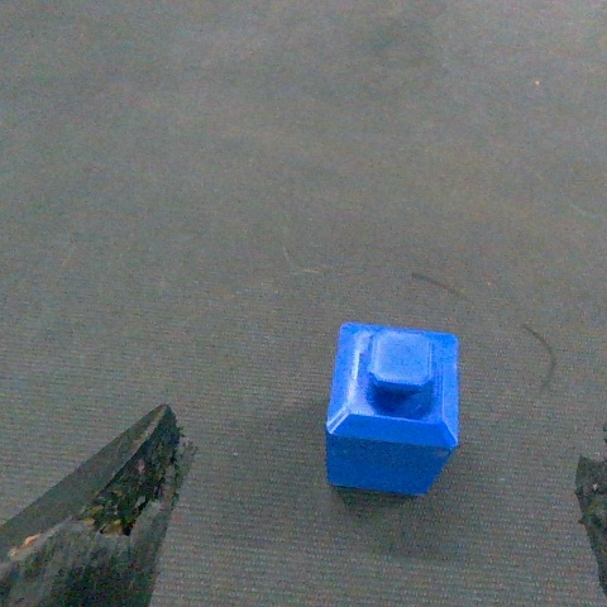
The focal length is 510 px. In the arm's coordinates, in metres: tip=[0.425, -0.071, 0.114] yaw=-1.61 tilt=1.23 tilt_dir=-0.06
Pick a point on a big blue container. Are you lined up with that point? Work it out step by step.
Big blue container: pixel (391, 423)
Where the gripper would land, going straight down: (364, 592)
Offset right in the picture ≈ 0.006 m
Offset up in the picture ≈ 0.036 m
Picture right, in the arm's axes = (cos(yaw), sin(yaw)) = (cos(-1.61), sin(-1.61)) = (-0.039, -0.999)
Picture up, in the arm's axes = (-sin(yaw), cos(yaw)) = (0.999, -0.039)
Move = offset right * picture right + offset up * picture up = 0.006 * (-0.039, -0.999) + 0.036 * (0.999, -0.039) = (0.036, -0.007) m
Target = tip + move = (0.425, -0.071) + (0.036, -0.007) = (0.461, -0.078) m
Distance to move = sqrt(0.036^2 + (-0.007)^2) = 0.037 m
Lined up (within 0.02 m)? 0.037 >= 0.02, so no
